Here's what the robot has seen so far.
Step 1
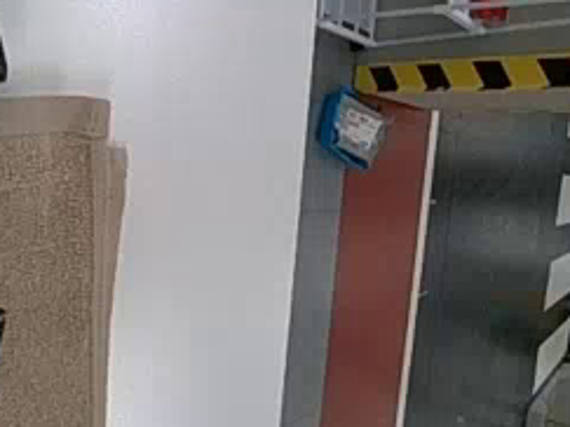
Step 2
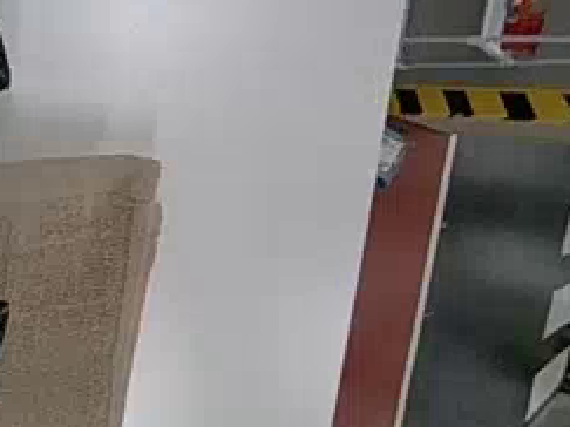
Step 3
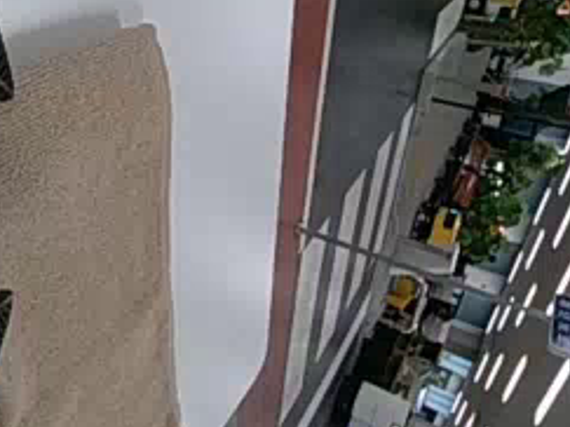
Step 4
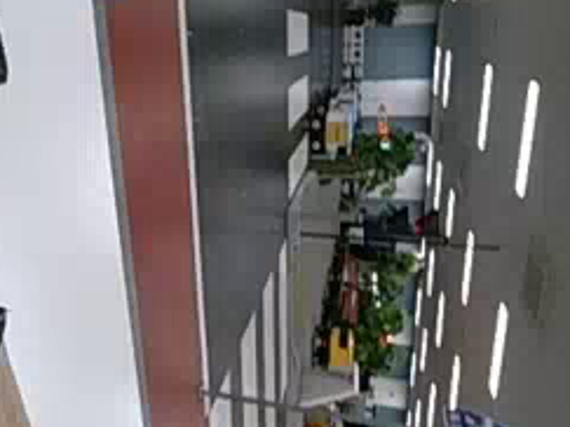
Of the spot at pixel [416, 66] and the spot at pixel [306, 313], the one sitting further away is the spot at pixel [416, 66].
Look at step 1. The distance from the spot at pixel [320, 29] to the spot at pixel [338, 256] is ninety-seven centimetres.
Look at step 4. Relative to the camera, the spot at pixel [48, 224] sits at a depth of thirty-nine centimetres.
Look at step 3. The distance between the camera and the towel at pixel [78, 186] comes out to twenty-six centimetres.
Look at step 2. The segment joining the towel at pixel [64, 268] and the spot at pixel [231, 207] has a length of eleven centimetres.
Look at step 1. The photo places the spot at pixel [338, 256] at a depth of two hundred thirty centimetres.
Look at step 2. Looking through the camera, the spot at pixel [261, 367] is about thirty-six centimetres away.
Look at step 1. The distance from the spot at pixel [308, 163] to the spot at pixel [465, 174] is one hundred eighty-five centimetres.
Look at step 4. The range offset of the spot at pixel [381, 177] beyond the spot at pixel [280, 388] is two hundred forty-one centimetres.
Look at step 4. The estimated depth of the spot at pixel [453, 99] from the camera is one thousand one hundred thirty centimetres.
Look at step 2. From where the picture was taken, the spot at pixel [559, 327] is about six hundred seventy-four centimetres away.
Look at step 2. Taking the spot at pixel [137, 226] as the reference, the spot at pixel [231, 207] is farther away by six centimetres.
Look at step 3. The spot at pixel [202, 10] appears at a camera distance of thirty-four centimetres.
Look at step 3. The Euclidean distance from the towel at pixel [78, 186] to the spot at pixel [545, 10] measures nine hundred forty-nine centimetres.
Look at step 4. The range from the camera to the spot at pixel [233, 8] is three hundred ninety-seven centimetres.
